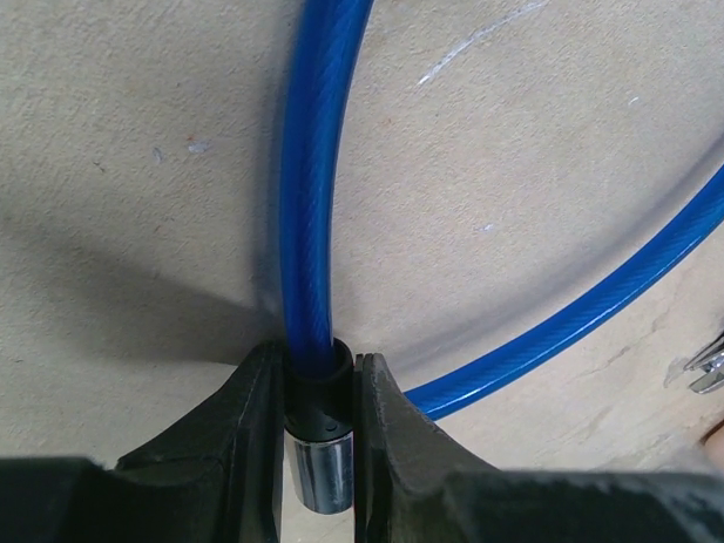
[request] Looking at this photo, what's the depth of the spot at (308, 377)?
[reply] 11.3 cm
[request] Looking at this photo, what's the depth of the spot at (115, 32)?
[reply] 8.6 cm
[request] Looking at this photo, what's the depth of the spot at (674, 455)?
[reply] 44.3 cm
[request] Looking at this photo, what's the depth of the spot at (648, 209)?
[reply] 19.1 cm
